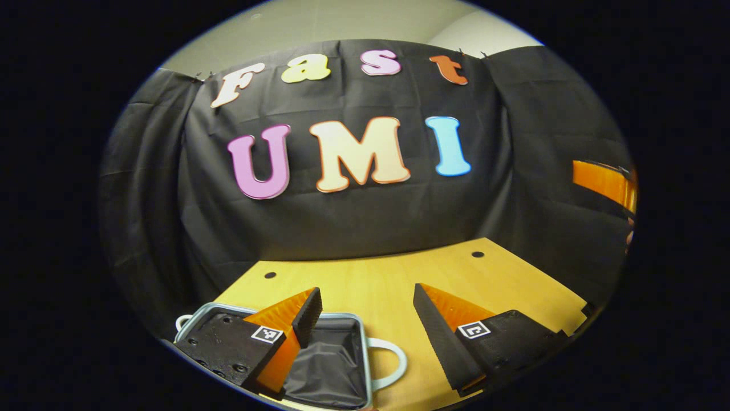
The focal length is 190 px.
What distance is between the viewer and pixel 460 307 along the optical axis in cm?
9.5

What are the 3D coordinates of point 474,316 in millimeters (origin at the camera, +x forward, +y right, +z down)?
(80, 69, 76)

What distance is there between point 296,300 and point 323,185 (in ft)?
1.84

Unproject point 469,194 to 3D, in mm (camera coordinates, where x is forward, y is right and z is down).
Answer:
(658, 429, -69)

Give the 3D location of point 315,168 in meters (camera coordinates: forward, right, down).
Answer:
(0.622, -0.174, -0.169)

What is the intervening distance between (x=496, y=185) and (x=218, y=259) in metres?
1.38

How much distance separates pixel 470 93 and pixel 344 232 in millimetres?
911

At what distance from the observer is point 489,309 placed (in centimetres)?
31.8

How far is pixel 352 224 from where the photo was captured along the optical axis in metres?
0.69

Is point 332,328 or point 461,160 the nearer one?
point 332,328

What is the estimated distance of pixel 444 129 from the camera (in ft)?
2.00

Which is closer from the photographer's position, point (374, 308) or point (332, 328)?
point (332, 328)

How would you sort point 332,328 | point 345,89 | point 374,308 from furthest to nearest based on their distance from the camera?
point 345,89 > point 374,308 > point 332,328

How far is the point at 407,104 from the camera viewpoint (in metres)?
0.59

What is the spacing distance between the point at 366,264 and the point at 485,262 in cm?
45.1

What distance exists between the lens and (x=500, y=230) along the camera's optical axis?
2.340ft

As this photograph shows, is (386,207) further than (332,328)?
Yes

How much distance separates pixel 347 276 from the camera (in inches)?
23.36

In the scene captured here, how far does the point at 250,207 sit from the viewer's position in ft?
2.11

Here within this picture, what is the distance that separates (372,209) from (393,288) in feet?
1.07

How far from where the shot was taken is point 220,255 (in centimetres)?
66.9

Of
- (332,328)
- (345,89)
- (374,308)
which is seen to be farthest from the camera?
(345,89)

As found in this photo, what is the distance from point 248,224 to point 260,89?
2.246ft
